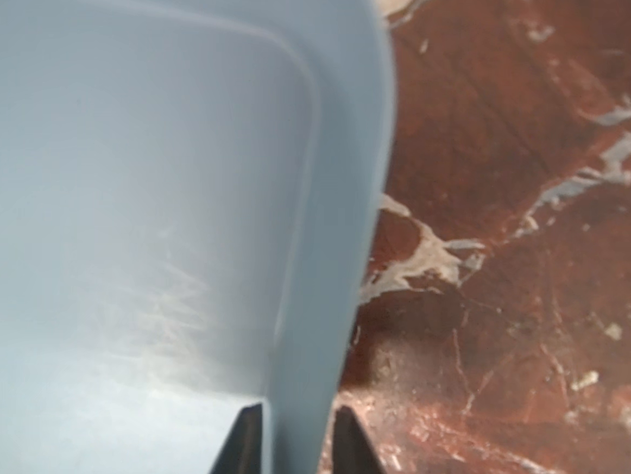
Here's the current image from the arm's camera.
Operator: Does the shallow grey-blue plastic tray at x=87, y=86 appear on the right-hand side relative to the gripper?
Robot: no
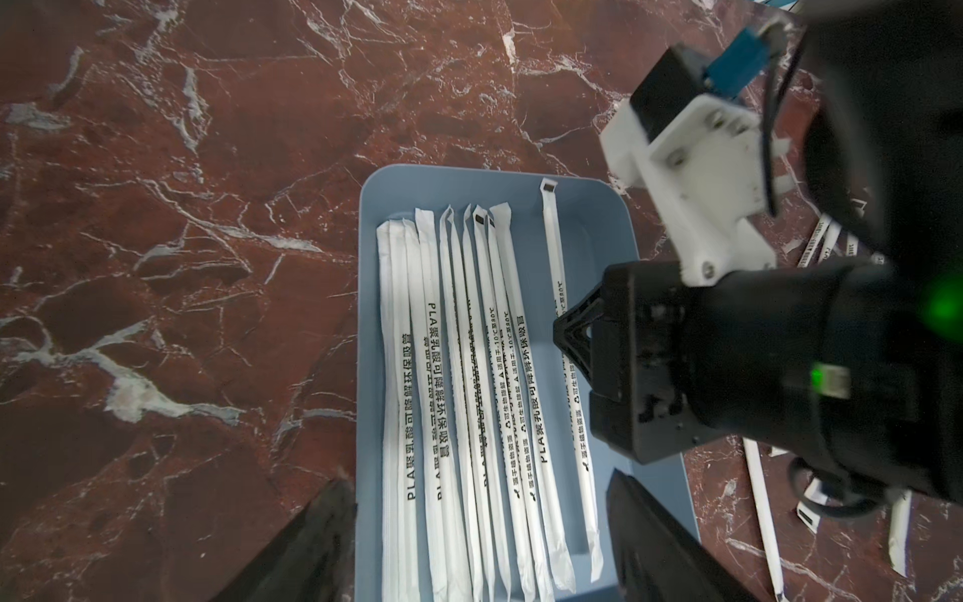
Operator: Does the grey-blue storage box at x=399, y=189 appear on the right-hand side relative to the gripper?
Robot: no
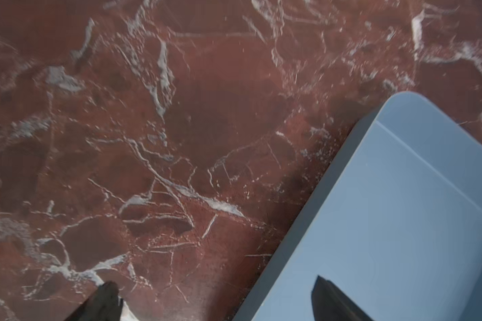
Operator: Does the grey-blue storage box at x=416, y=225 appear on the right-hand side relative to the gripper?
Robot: yes
